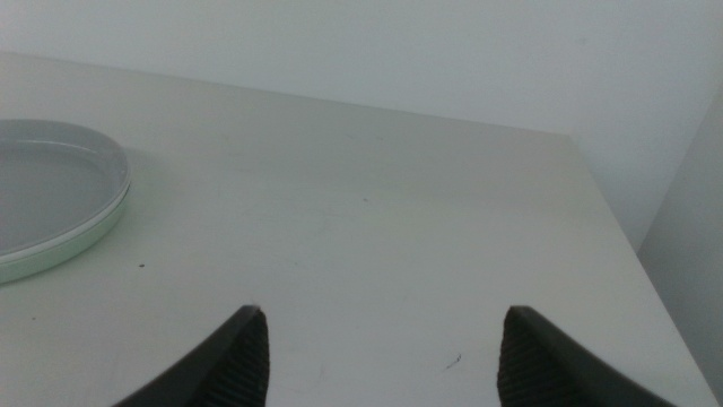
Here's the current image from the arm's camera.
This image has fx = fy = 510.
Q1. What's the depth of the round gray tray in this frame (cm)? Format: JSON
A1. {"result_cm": 40.7}

